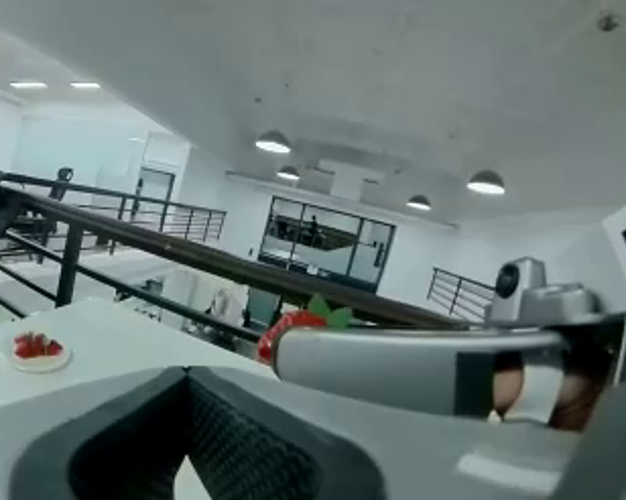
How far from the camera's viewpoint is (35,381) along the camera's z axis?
383 mm

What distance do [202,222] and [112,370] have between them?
21.447 feet

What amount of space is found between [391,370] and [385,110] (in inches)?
226.12

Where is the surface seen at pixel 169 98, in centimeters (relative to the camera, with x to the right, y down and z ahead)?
(-187.0, -215.7, 365.5)

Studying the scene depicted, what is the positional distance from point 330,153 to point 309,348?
24.466ft

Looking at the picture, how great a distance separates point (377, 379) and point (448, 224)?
8.937 m

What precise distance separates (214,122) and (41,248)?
16.412 ft

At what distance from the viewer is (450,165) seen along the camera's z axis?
7.097m

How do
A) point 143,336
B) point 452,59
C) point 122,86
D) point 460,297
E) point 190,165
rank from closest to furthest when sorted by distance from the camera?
point 143,336, point 122,86, point 452,59, point 190,165, point 460,297

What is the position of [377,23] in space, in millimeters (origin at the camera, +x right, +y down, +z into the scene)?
(922, -2513, 3194)

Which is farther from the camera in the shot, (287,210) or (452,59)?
(287,210)

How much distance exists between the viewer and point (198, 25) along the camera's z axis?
10.377 ft

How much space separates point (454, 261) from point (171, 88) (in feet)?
25.459

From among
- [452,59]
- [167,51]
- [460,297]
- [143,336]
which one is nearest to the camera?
[143,336]

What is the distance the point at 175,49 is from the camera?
3161mm

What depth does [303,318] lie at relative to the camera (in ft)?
0.466

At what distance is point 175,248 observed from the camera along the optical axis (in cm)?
92.8

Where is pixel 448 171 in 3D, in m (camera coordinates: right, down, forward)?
(3.251, -1.747, 7.488)

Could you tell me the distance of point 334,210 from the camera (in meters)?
8.035

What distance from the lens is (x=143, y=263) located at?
4.327 meters

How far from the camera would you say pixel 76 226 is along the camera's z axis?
0.929 meters

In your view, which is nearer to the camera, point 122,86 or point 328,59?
point 122,86
